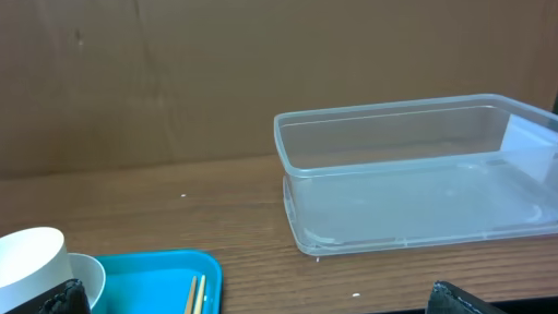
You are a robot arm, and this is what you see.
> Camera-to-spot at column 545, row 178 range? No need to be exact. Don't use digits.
fifteen inches
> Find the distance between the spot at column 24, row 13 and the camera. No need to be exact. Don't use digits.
twenty inches
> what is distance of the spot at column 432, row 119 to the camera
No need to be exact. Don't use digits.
twenty inches
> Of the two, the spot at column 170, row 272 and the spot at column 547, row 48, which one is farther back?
the spot at column 547, row 48
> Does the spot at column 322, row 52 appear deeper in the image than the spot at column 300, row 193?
yes
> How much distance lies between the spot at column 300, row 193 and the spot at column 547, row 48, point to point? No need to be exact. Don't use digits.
twenty inches
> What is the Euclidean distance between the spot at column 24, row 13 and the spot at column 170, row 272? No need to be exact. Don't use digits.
eighteen inches
